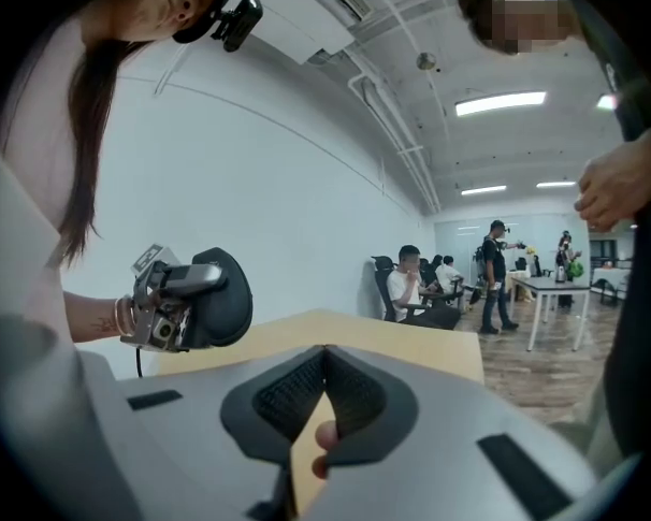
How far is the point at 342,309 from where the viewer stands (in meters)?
1.416

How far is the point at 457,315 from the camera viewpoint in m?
1.277

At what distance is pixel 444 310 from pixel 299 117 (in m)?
2.235

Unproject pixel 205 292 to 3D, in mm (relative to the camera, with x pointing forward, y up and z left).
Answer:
(157, -36, 135)

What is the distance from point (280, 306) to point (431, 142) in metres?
4.322

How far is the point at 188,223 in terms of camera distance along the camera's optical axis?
63.4 cm

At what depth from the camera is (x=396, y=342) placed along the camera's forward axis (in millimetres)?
601

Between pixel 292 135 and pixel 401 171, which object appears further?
pixel 401 171

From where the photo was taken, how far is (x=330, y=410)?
0.288 m

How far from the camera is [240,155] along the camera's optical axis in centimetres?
81.6

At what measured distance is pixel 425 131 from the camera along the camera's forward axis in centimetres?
250.7

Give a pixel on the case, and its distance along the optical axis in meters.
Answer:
[225,297], 0.163 meters

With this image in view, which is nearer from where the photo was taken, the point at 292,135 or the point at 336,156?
the point at 292,135

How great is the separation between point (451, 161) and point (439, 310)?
4226 mm

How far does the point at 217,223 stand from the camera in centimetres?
73.7

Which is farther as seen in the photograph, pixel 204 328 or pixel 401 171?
pixel 401 171

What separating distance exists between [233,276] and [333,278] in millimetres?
1190

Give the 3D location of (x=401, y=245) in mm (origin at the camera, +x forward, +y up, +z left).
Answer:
(2673, 268, -1324)
